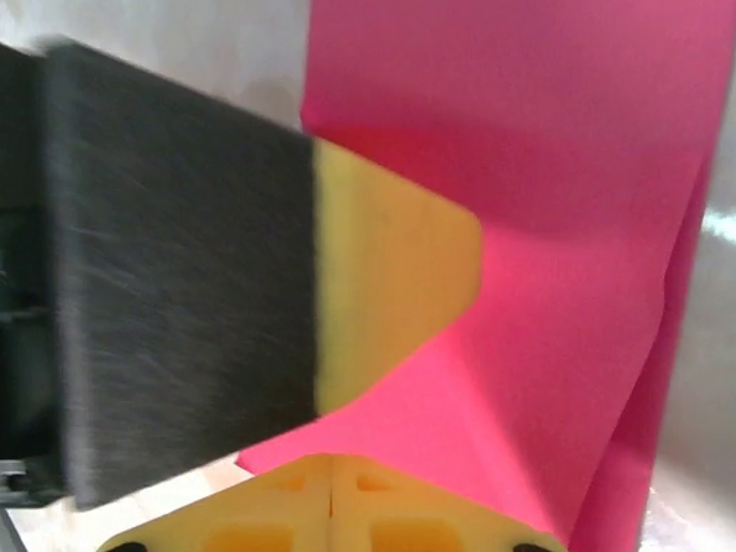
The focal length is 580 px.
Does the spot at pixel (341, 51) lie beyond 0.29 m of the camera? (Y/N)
N.
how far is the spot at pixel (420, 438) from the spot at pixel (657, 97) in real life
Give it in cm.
8.5 cm.
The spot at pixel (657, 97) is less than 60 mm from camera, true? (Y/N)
N.
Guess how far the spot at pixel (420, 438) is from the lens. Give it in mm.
135 mm.
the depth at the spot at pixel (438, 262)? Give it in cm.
8.5 cm.
